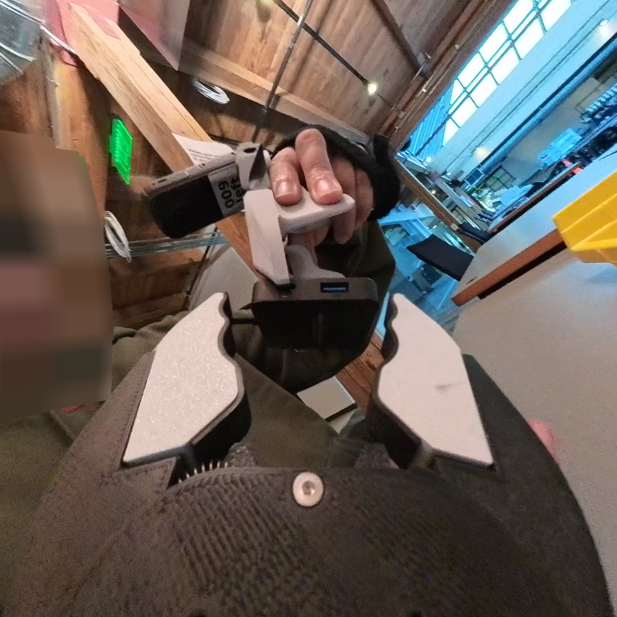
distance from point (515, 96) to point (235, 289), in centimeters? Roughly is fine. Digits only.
602
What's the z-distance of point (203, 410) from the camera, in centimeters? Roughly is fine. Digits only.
7
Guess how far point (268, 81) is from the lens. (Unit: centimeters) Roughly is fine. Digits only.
281
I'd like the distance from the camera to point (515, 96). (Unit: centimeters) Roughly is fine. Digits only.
464
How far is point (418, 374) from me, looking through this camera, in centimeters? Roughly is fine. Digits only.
8
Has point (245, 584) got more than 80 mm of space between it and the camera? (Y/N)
N
